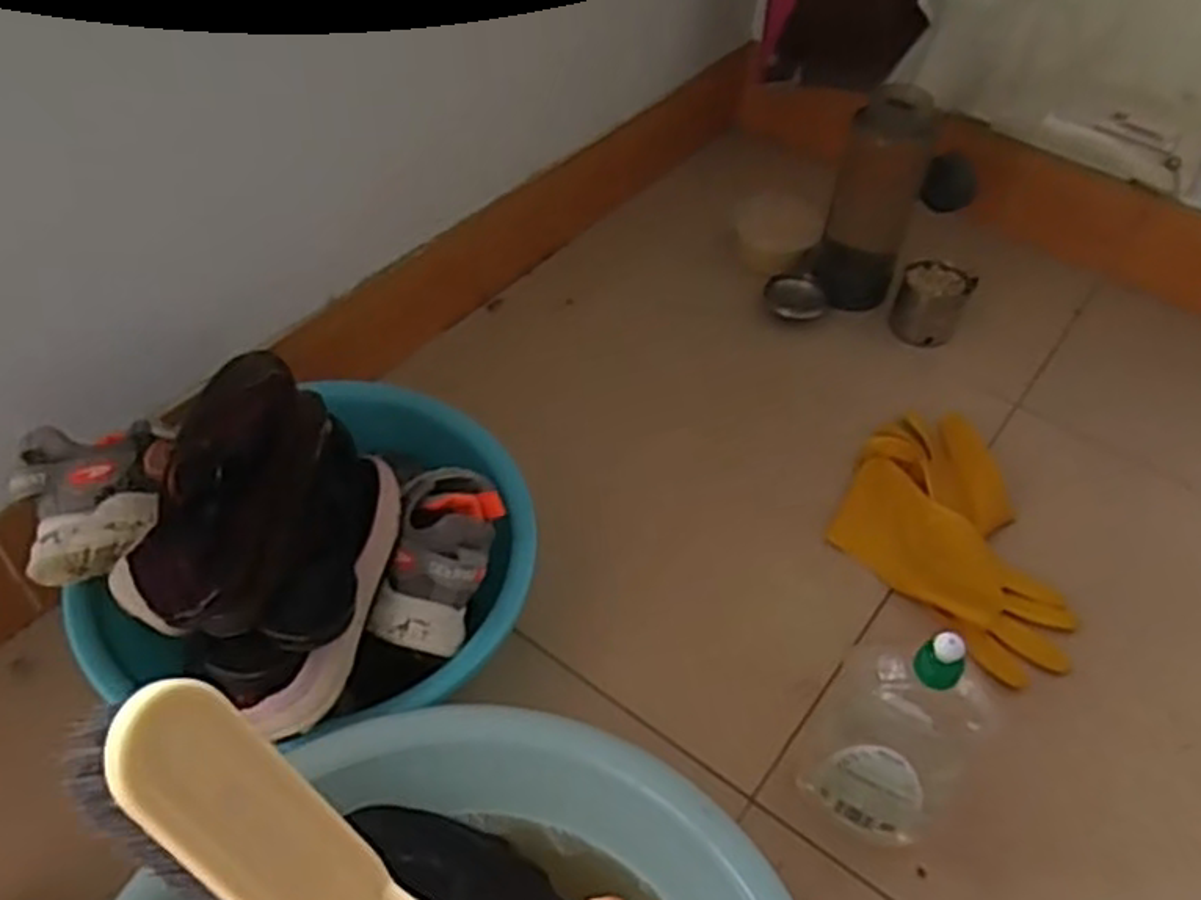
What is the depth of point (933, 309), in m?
1.214
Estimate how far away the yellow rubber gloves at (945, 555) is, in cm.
99.8
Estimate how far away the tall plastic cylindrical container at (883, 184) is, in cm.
124.6
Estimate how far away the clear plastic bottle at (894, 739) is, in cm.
72.5
